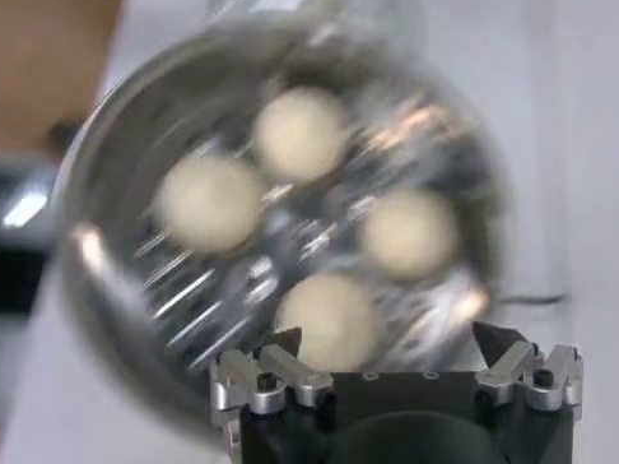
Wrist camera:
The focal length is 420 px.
How far away from the viewer does the steamer at x=88, y=251 sit? Report lengths in millimetres.
273 millimetres
How much is the width of the baozi at x=406, y=232? Report lengths in millimetres.
70 millimetres
What is the distance between the camera and the baozi at x=406, y=232? Report lengths in millimetres.
322 millimetres
